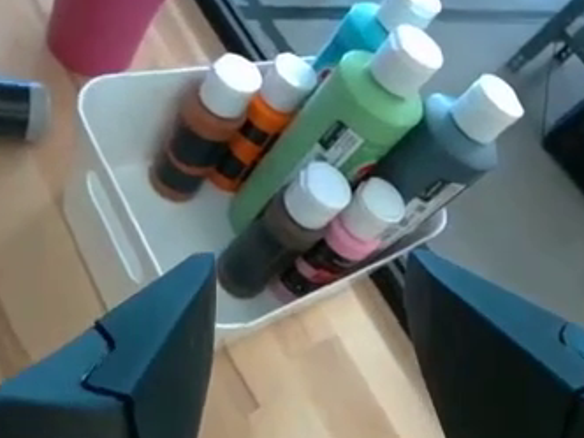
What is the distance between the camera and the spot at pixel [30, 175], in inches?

approx. 12.5 in

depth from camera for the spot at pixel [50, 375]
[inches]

approx. 2.4 in

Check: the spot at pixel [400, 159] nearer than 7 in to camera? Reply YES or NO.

NO

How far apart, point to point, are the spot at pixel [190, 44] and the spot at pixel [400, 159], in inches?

approx. 8.9 in

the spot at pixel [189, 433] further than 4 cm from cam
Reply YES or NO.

YES

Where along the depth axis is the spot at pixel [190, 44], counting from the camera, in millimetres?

approx. 445 mm

